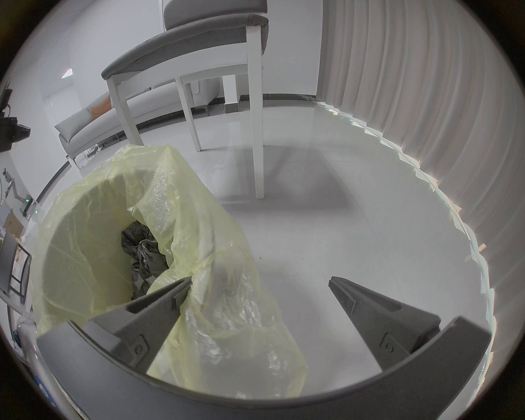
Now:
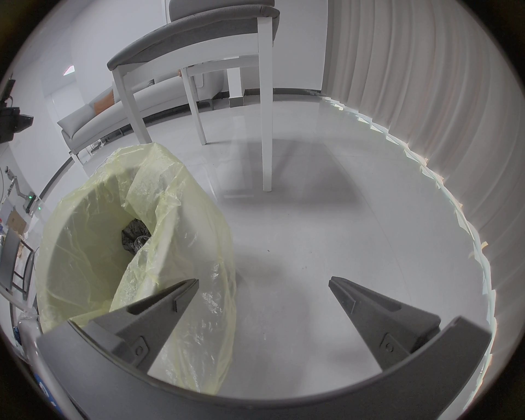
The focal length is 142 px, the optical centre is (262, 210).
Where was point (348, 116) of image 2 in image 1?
[342, 121]
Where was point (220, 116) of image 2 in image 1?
[216, 123]
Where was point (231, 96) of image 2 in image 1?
[227, 102]
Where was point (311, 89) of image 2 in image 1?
[306, 94]
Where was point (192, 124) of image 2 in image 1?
[186, 130]
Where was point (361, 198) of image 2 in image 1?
[354, 203]
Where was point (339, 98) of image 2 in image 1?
[333, 103]
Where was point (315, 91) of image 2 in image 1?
[310, 96]
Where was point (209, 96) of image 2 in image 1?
[204, 102]
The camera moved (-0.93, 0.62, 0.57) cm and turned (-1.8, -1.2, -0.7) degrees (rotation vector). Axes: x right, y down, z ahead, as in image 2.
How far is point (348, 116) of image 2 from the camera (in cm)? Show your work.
Match in image 1: (342, 121)
Lens distortion: too large to triangulate
Depth by eye ≈ 103.2 cm
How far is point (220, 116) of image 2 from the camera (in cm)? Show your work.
Match in image 1: (216, 123)
Lens distortion: too large to triangulate
Depth by eye ≈ 99.7 cm
